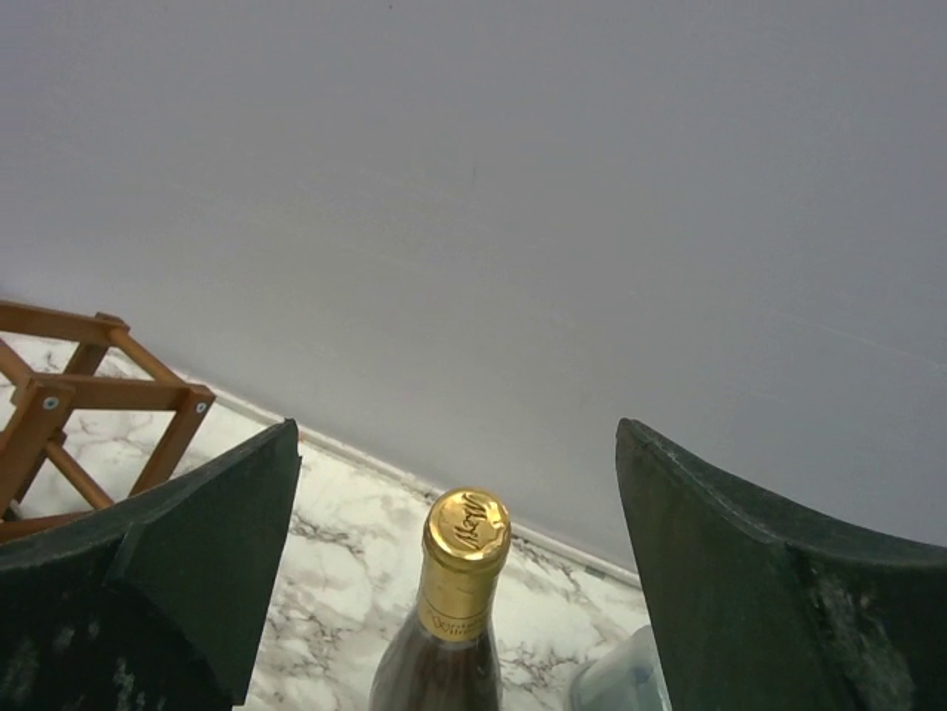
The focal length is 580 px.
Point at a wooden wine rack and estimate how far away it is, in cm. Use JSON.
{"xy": [48, 399], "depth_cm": 31.9}
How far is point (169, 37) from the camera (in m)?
0.39
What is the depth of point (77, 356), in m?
0.45
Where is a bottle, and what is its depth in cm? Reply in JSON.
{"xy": [438, 665], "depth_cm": 23.3}
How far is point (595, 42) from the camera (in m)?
0.29
